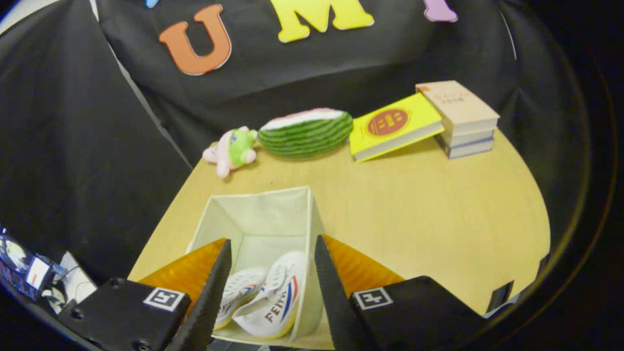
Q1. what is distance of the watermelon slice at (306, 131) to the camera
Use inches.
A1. About 22.3 in from the camera.

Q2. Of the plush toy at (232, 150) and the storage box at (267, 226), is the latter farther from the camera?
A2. Nope

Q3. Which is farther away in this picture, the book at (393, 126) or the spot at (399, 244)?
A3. The farther one is the book at (393, 126).

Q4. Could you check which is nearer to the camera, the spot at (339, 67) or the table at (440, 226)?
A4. That's the table at (440, 226).

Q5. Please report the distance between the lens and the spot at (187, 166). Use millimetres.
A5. It's about 1045 mm away.

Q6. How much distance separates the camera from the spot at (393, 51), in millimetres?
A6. It's 582 mm away.

